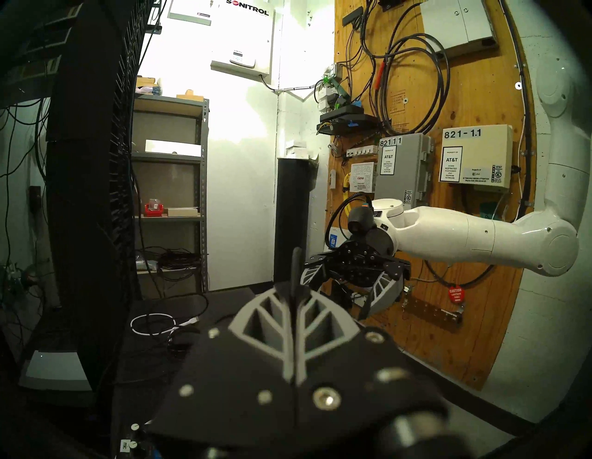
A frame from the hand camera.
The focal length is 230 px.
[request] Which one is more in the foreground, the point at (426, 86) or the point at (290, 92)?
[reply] the point at (426, 86)
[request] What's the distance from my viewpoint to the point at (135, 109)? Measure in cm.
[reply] 135 centimetres
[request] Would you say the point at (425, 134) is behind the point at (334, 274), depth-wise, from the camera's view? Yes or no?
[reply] yes
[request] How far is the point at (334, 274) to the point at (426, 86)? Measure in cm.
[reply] 115 centimetres
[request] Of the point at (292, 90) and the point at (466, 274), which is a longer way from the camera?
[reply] the point at (292, 90)
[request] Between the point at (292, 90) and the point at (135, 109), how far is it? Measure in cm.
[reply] 126 centimetres
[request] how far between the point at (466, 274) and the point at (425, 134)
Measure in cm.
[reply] 63 centimetres
